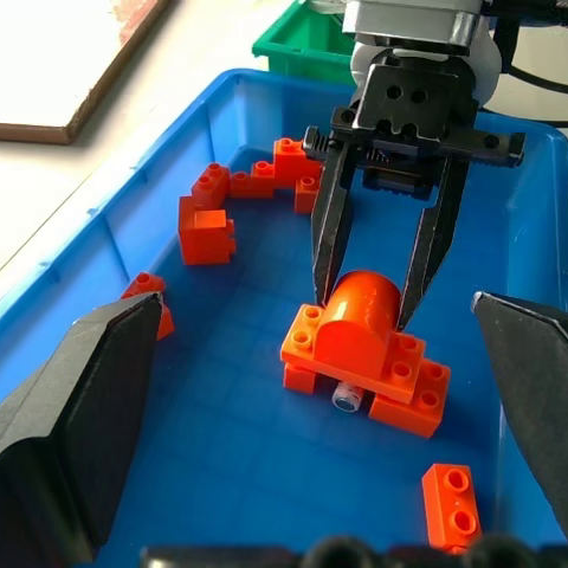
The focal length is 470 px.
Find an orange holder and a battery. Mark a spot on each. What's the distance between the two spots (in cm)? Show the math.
Orange holder: at (363, 311), depth ≈ 18.2 cm
Battery: at (348, 398), depth ≈ 21.3 cm
Gap across the image ≈ 4.1 cm
Depth gap = 21.3 − 18.2 = 3.1 cm
Total distance = √(gap across the image² + depth gap²) = √(4.1² + 3.1²) = 5.1 cm
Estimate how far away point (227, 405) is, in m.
0.223
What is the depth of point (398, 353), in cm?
20.5
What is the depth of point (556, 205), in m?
0.233
